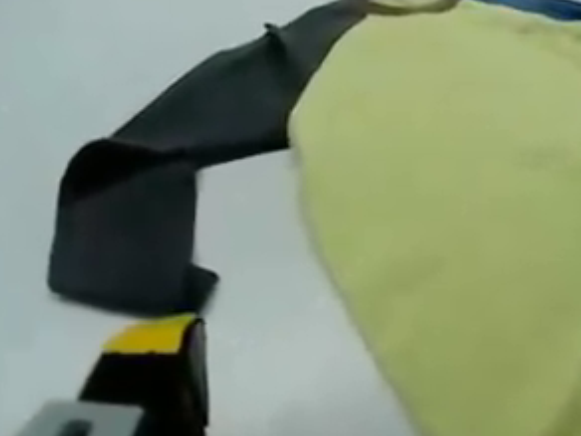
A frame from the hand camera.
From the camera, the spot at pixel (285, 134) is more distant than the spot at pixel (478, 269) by 8.2cm.
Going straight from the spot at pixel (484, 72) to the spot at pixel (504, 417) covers 25.1cm.
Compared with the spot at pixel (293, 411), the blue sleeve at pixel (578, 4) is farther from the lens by 18.4cm.
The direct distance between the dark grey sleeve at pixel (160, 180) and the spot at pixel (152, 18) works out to 29.2cm.
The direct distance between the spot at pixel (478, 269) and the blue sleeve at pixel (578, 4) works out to 38.4cm.
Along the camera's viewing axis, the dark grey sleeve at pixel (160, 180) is 25.7cm out.
